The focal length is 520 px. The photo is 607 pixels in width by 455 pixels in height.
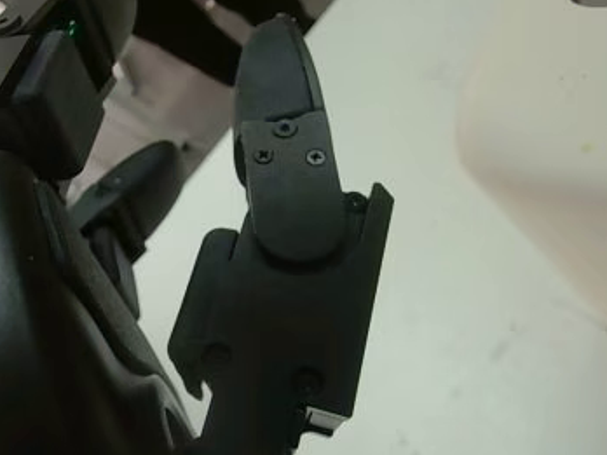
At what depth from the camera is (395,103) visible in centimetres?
33.9

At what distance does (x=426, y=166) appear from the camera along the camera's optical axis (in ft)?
0.996

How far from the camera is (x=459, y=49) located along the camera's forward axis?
0.325 meters

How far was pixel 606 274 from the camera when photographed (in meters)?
0.133

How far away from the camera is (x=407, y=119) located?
32.8cm

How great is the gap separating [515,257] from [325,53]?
0.746ft

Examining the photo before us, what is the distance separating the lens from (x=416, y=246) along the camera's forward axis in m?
0.284

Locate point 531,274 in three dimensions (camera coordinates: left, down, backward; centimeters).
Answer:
(-9.5, 2.1, -24.3)

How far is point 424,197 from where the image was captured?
29.4cm

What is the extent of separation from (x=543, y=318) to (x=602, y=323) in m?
0.020

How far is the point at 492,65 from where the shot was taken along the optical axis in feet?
0.427

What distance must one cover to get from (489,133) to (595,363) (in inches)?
5.25

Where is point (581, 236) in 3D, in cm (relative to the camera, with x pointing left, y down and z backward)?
(-5.6, 0.3, -12.0)

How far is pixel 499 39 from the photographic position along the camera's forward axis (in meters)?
0.132

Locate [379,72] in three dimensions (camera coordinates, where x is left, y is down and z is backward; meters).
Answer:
(-0.046, -0.098, -0.362)

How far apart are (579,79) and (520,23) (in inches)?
0.97
